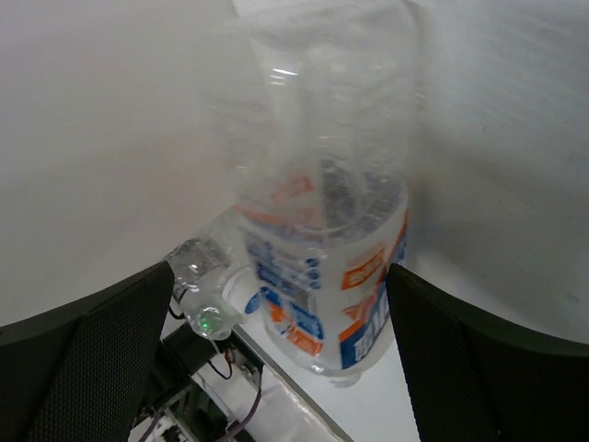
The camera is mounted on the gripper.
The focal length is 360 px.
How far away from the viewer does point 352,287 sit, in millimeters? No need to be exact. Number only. 131
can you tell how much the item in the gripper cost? can't tell the price from a photo
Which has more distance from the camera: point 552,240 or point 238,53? point 238,53
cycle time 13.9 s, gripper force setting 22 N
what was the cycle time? The cycle time was 13.9 s.
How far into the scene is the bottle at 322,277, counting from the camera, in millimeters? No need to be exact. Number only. 127
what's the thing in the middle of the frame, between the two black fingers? a clear plastic bottle or container with a printed label
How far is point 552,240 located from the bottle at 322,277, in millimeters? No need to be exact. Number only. 79
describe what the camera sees Two black gripper fingers are on either side of a clear plastic container with blue, orange and white printing, against a pale surface, with another clear item and some cables at the lower left.
